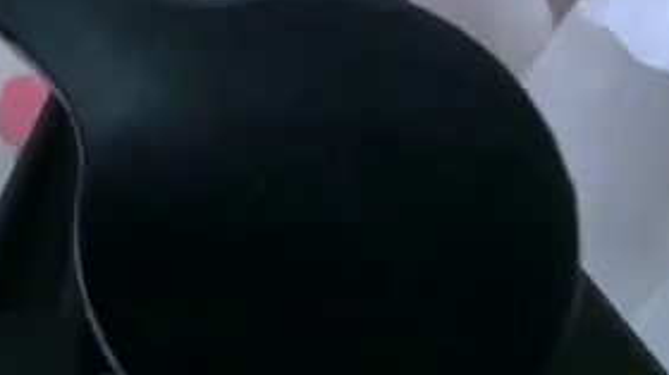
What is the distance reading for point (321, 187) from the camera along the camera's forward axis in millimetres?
66

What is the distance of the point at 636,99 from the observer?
0.224 metres

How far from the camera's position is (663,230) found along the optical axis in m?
0.213

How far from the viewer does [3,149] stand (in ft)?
0.804

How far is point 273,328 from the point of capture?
6.5 cm

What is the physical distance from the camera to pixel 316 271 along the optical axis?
66 millimetres

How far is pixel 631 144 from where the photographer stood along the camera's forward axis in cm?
22.1

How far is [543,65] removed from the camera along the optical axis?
232mm

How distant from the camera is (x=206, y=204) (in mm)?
65
